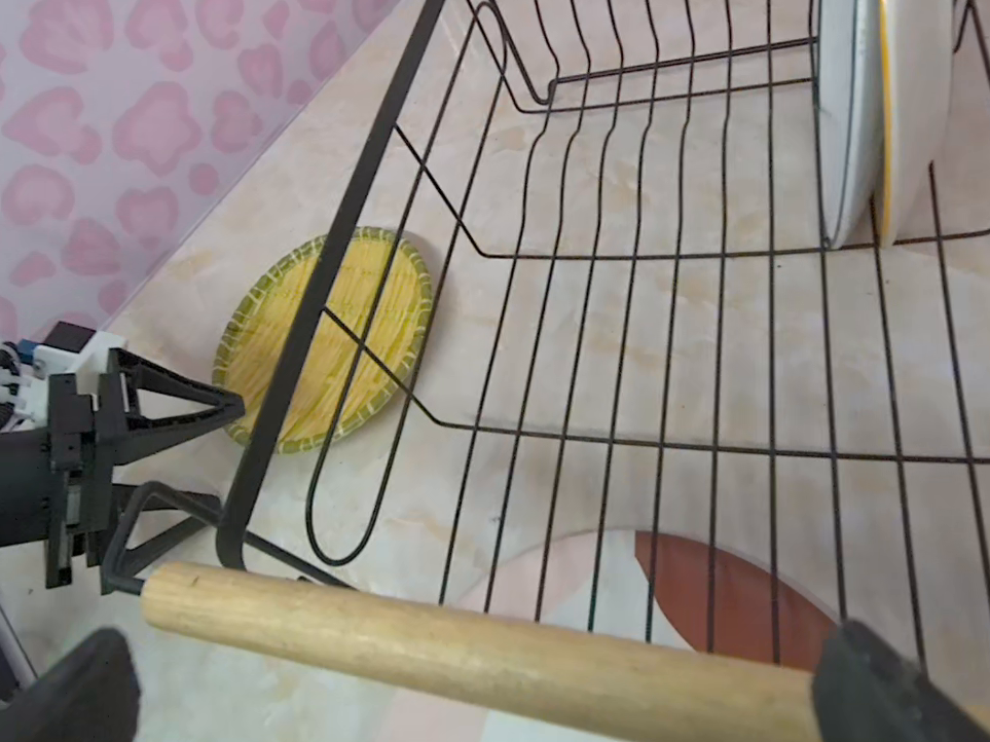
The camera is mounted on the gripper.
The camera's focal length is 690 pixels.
Query: Of the two sideways gaps around the dish rack at (663, 353), is the gap to the left border the smaller one? Answer in JSON.
Result: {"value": "no"}
Query: If the frame stays fixed, which way must the picture move to put the white plate at (848, 185) in the centre, right or left? Answer in JSON.
Result: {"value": "left"}
